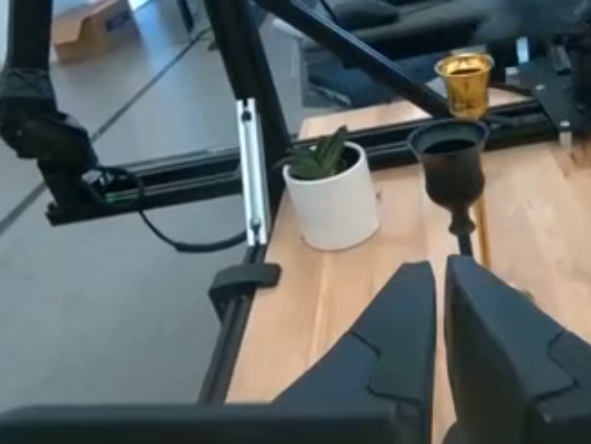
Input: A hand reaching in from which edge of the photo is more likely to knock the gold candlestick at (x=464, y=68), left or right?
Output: Right.
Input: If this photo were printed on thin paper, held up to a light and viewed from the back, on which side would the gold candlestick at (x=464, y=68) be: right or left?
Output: Left.
